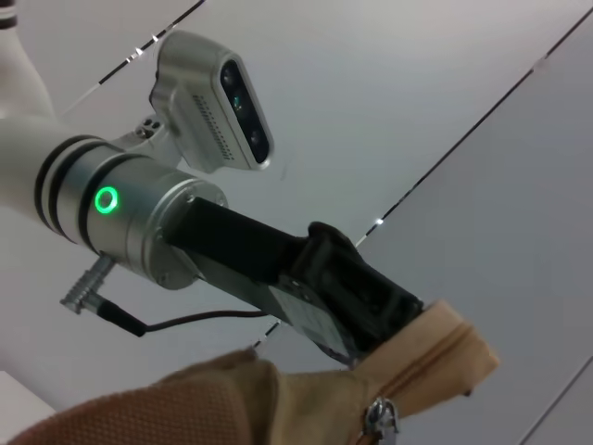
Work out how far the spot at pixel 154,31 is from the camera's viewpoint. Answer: The spot at pixel 154,31 sits about 73.1 centimeters away.
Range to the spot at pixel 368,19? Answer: Depth: 84.0 centimeters.
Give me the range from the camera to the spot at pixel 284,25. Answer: Around 79.8 centimeters.
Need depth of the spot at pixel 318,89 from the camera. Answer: That's 83.3 centimeters.
